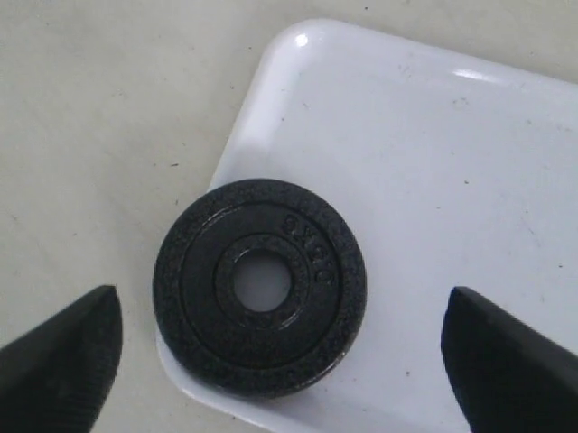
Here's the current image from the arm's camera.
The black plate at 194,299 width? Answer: 89 mm
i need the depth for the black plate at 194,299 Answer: 187 mm
